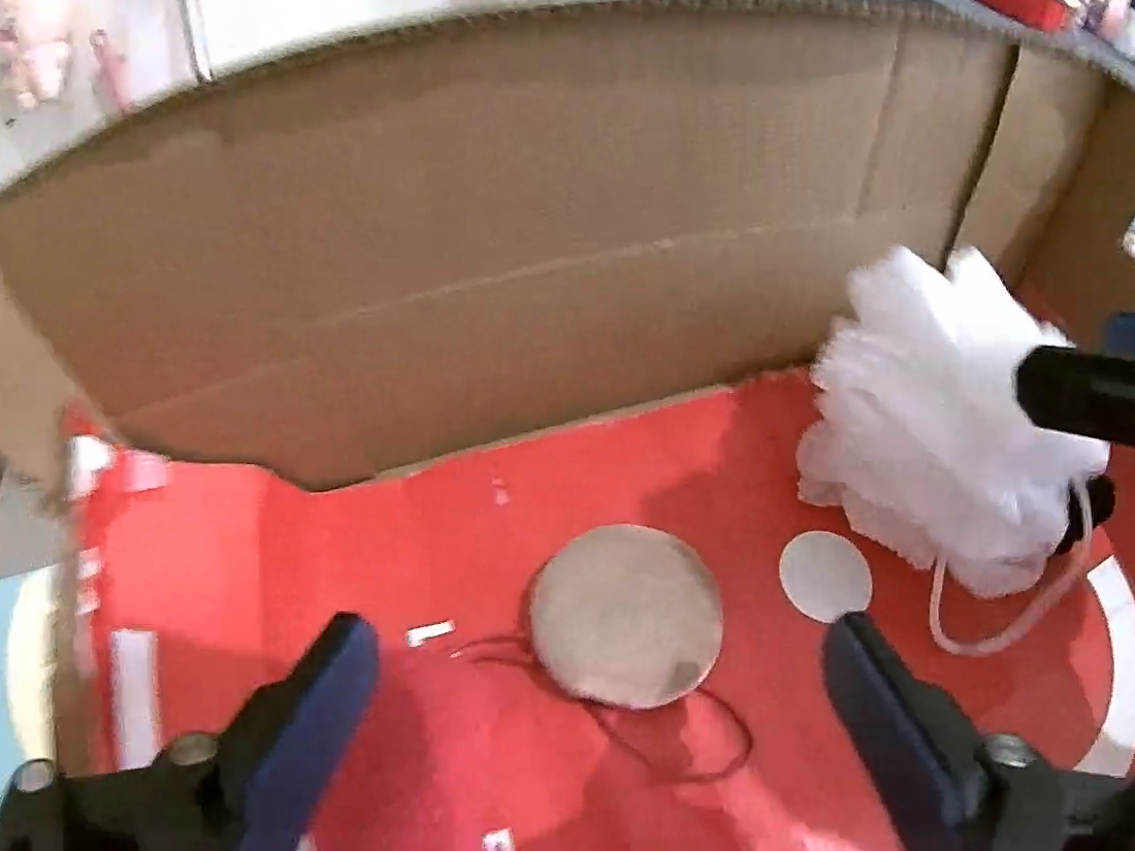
Looking at the picture, what's the actual width of the round beige puff? Tell me briefly.
Answer: Something like 5.6 centimeters.
Say how far the round beige puff at pixel (627, 614) is from the red soft ball at pixel (444, 776). Tell me briefly.
Answer: I'd say 7.0 centimeters.
Tell me how far into the scene the red soft ball sits, measured from the camera. Tell me briefly.
Answer: Close to 15.5 centimeters.
